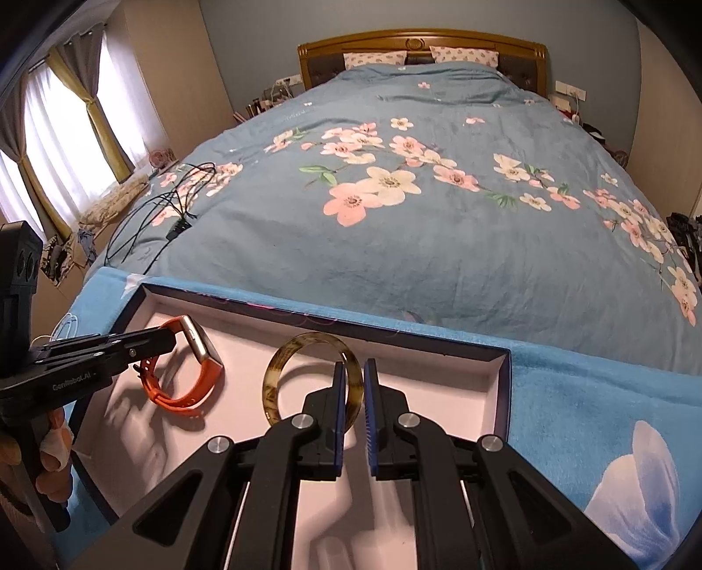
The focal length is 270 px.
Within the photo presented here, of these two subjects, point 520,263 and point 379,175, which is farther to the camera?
point 379,175

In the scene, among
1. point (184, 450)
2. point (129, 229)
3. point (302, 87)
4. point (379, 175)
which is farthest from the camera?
point (302, 87)

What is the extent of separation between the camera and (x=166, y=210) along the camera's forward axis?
59.9 centimetres

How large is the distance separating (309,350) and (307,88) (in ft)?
7.471

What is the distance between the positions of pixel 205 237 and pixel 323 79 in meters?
1.927

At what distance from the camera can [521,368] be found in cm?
12.9

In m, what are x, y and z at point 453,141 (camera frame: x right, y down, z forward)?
(0.243, -0.392, 0.534)

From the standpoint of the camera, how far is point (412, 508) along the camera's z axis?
0.332 feet

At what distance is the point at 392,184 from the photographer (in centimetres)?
36.6

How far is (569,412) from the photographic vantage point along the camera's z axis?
106 millimetres

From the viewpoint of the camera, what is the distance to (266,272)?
0.349 m

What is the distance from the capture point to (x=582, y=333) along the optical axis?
0.222 m

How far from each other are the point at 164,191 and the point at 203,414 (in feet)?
2.947

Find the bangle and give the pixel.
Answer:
[307,372]

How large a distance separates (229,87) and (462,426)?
9.870 feet

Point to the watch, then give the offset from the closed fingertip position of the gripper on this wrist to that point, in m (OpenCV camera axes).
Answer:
[193,368], offset (-0.118, 0.012, 0.041)

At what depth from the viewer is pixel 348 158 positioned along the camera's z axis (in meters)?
0.416

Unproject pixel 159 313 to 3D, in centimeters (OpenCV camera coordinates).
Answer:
(-18.6, 1.0, 21.2)

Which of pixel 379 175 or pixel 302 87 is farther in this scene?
pixel 302 87
